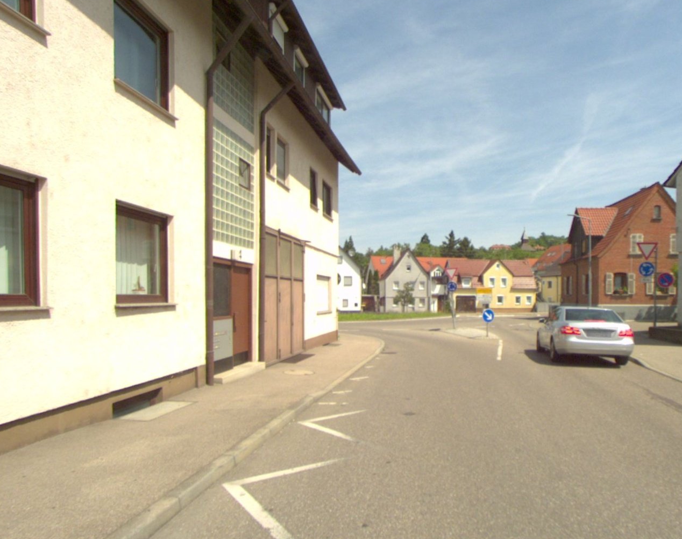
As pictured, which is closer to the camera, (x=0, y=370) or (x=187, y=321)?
(x=0, y=370)

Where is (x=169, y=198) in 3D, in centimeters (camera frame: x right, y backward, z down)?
(-245, -763, -101)

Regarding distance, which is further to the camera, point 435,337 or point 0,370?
point 435,337

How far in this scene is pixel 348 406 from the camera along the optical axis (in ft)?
25.7

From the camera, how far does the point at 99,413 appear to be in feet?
19.9

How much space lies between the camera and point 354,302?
64.2 meters

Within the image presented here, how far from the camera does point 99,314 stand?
6114 millimetres

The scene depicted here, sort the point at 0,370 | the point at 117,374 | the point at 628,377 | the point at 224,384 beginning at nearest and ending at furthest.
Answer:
the point at 0,370
the point at 117,374
the point at 224,384
the point at 628,377

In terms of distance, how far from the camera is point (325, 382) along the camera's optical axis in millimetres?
10006

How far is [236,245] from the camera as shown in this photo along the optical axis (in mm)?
10011

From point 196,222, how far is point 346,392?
3.98 m

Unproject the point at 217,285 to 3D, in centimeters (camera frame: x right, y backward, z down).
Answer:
(-220, -928, 32)

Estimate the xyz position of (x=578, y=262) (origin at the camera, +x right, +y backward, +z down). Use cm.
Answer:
(1921, -3762, -57)

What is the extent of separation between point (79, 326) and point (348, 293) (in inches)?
2310

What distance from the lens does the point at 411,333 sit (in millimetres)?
29600

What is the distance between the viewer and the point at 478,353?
55.4 ft

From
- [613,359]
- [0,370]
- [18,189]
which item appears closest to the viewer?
[0,370]

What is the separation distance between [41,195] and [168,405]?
11.4 feet

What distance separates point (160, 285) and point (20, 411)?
284cm

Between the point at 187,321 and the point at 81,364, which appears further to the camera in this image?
the point at 187,321

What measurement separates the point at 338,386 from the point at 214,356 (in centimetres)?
242

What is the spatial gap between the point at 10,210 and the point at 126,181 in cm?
149

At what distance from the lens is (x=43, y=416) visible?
5.24m
